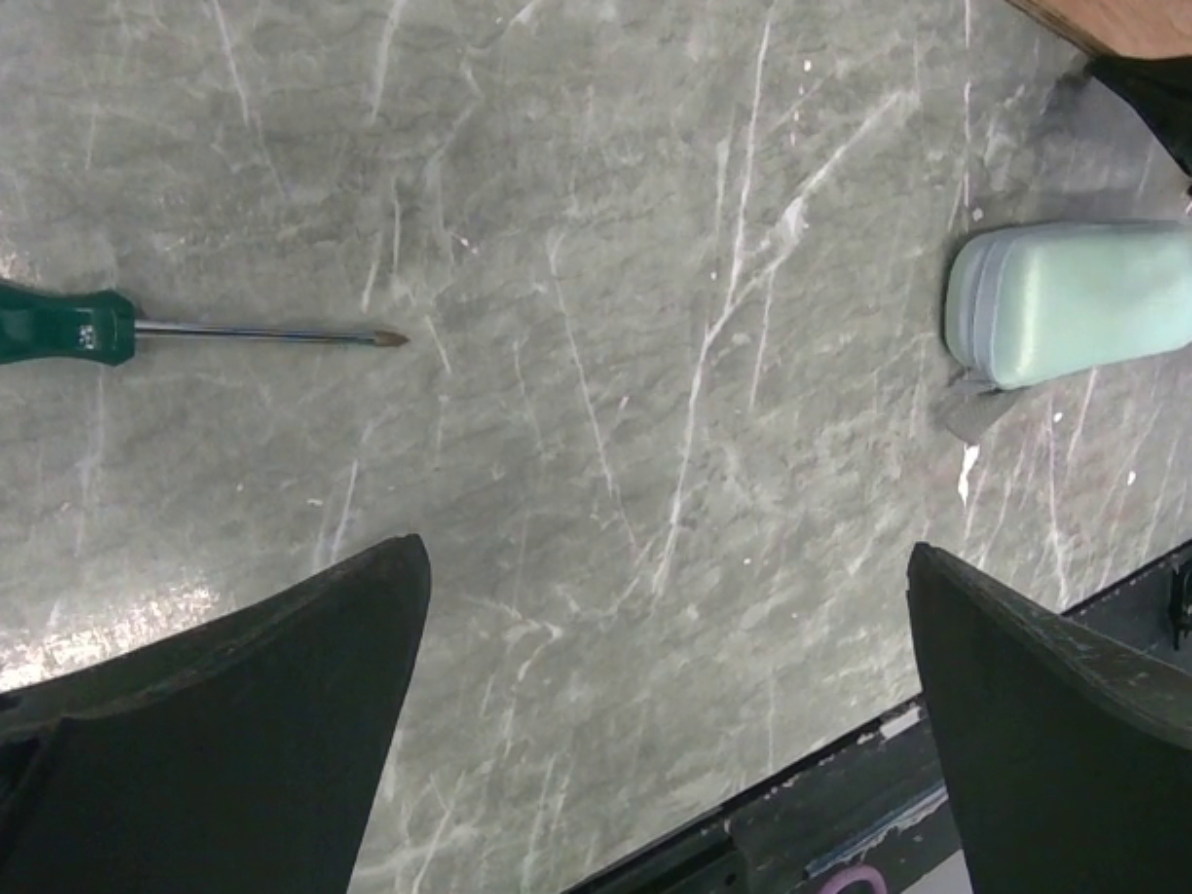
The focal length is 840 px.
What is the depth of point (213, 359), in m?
0.242
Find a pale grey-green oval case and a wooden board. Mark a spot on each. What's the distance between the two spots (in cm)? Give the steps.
Pale grey-green oval case: pixel (1076, 297), depth ~ 39.4 cm
Wooden board: pixel (1128, 30), depth ~ 43.8 cm
Difference across the image ~ 15.7 cm
Depth difference = 43.8 - 39.4 = 4.4 cm
Distance = sqrt(difference across the image**2 + depth difference**2) = sqrt(15.7**2 + 4.4**2) = 16.3 cm
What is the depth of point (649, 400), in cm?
33.0
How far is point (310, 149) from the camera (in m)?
0.245
